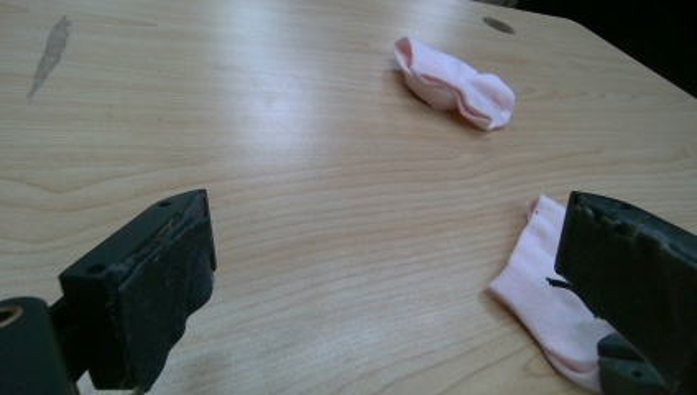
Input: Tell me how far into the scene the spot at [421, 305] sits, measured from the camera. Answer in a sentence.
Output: The distance from the camera to the spot at [421, 305] is 0.156 m.
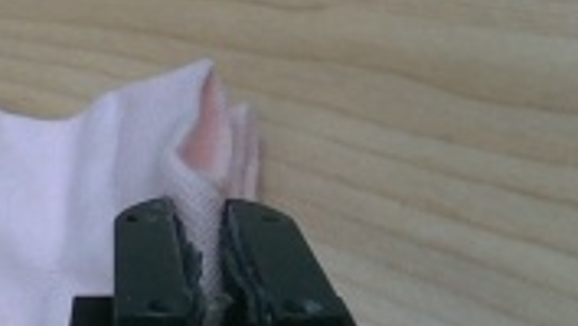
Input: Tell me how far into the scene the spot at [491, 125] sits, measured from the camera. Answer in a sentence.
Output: The distance from the camera to the spot at [491, 125] is 0.152 m.
